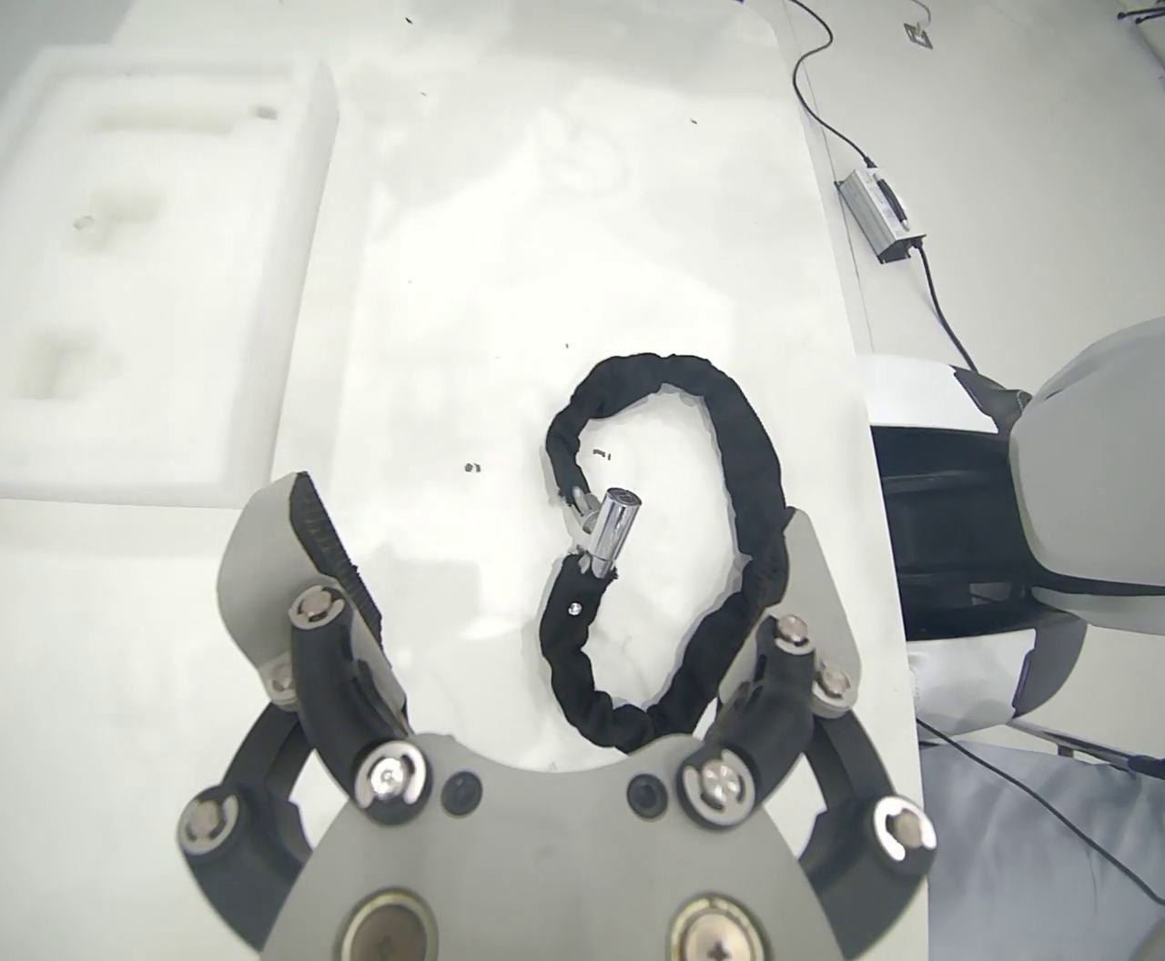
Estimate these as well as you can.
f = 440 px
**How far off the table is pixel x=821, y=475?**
0.000 metres.

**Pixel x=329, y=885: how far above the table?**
0.192 metres.

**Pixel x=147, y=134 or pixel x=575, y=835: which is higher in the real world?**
Pixel x=575, y=835.

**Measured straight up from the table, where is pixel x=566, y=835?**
0.192 metres.

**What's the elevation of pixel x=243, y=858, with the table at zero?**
0.179 metres.

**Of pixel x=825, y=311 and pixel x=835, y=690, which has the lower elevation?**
Pixel x=825, y=311.

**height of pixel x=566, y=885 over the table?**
0.196 metres.

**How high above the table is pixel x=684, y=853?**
0.196 metres.

